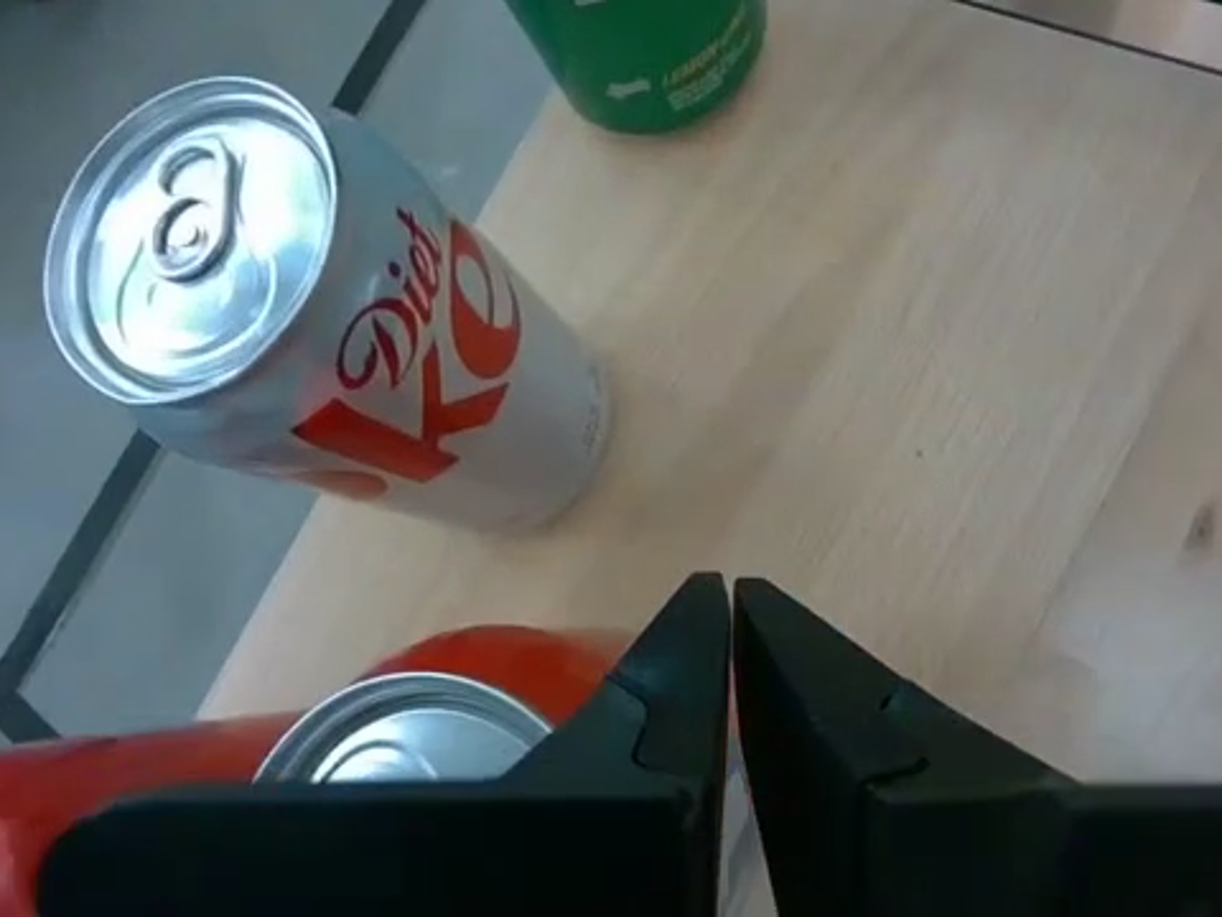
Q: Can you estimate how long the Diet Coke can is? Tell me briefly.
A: About 12.3 cm.
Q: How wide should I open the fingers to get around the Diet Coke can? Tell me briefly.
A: Approximately 5.6 cm.
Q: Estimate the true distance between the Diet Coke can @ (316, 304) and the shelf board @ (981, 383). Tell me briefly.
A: 16.0 cm or so.
